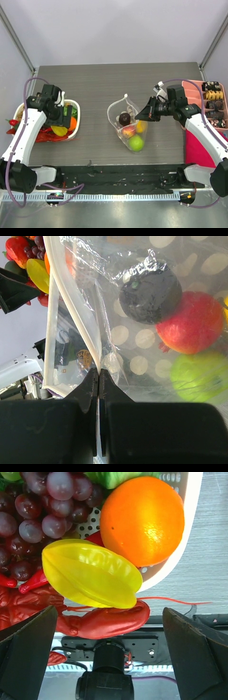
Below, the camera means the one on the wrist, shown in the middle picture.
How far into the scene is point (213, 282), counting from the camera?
19.5 centimeters
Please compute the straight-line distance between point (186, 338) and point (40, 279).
35.9 centimeters
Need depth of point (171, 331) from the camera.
20.0 centimeters
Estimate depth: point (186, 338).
19.7 centimeters
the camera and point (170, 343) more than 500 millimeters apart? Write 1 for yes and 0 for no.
0
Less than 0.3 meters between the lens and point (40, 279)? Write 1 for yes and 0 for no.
0
